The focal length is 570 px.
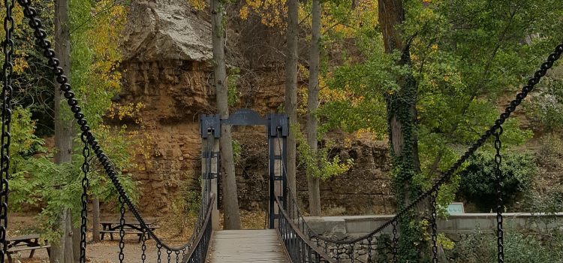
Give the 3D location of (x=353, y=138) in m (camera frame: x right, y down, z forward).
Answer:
(2.75, 0.27, 22.00)

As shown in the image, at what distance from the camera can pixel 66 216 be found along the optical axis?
1101 centimetres

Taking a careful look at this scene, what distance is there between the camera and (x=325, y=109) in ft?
43.1

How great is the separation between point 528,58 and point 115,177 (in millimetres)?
8922

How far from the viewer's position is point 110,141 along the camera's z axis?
12.9 meters

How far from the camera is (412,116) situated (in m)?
11.7

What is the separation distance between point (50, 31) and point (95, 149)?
12.1m

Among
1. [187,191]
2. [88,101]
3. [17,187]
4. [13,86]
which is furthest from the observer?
[187,191]

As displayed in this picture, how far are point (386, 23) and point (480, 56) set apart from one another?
196 cm

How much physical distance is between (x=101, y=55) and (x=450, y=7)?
9120mm

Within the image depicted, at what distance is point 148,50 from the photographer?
2105cm

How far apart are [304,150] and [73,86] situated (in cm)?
676

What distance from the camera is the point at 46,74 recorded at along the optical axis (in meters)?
18.0

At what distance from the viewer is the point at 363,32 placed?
1392 cm

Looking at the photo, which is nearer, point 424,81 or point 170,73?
point 424,81

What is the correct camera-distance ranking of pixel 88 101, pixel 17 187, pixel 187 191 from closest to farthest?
1. pixel 17 187
2. pixel 88 101
3. pixel 187 191

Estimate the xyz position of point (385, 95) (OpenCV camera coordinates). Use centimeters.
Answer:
(209, -73, 1153)

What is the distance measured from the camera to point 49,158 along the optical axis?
11.6 m

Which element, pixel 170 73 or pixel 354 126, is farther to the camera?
pixel 170 73

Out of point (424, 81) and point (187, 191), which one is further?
point (187, 191)

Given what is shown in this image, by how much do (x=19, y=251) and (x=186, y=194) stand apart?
622 cm

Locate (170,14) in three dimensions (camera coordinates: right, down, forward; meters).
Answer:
(-4.08, -4.30, 21.19)

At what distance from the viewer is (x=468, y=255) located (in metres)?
13.2
